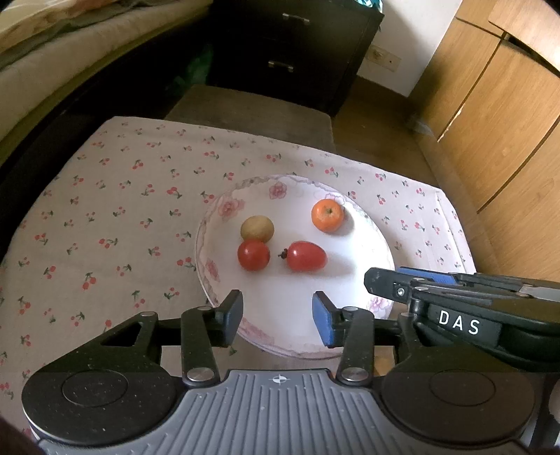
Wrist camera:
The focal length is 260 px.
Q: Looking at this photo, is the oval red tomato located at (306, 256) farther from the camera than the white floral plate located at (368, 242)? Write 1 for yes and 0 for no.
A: 0
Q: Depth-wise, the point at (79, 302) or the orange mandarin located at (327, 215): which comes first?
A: point at (79, 302)
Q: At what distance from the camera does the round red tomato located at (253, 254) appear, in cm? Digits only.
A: 21.7
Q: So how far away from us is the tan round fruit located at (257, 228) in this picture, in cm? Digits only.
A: 23.3
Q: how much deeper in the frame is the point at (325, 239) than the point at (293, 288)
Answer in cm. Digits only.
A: 3.8
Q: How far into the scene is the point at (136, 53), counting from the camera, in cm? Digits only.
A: 35.0
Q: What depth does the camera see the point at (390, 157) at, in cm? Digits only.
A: 97.4
